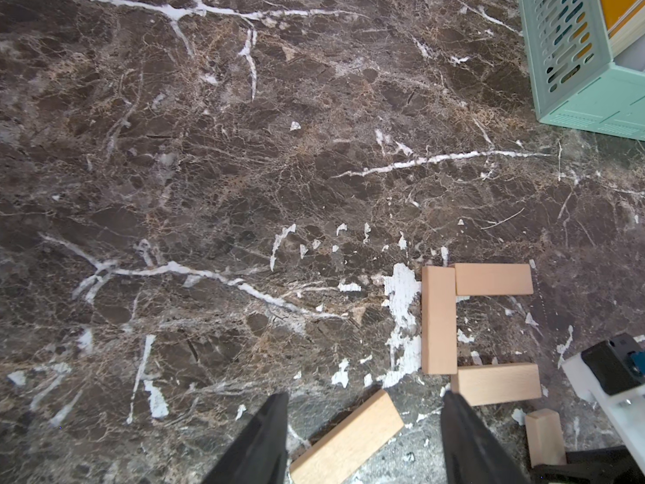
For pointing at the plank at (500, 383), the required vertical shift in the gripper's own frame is down.
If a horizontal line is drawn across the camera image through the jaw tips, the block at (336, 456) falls below it.
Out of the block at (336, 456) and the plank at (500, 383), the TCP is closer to the block.
